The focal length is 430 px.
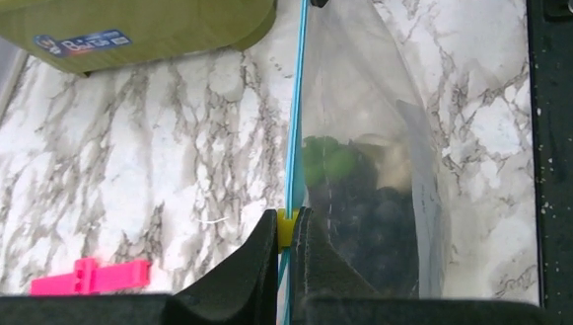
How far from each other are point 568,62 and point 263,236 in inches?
15.23

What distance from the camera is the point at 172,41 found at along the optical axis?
507mm

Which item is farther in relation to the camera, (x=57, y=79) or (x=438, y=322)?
(x=57, y=79)

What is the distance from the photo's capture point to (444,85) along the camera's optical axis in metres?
0.41

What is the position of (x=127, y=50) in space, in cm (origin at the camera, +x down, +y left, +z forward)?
(-13.4, 19.1, 52.7)

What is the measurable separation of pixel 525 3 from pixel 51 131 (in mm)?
603

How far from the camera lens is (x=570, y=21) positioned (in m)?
0.39

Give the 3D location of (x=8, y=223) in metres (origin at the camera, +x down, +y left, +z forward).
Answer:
(0.079, 0.358, 0.567)

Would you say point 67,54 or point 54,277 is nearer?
point 54,277

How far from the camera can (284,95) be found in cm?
48.3

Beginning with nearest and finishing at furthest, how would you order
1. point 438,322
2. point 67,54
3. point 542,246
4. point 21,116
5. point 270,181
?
point 438,322 → point 542,246 → point 270,181 → point 67,54 → point 21,116

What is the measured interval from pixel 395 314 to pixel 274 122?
0.45 m

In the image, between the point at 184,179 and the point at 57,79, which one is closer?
the point at 184,179

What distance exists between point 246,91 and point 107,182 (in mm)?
202

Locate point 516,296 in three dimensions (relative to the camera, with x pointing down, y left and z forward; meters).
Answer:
(0.106, -0.182, 0.324)

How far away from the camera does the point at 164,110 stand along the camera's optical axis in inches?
21.21

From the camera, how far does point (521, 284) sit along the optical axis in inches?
12.82

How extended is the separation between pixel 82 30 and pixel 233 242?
0.954 ft

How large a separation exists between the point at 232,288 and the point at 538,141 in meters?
0.37

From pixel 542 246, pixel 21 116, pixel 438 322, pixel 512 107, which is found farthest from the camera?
pixel 21 116

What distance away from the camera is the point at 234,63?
526 millimetres

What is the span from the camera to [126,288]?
1.499 ft

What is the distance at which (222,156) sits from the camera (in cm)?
48.0
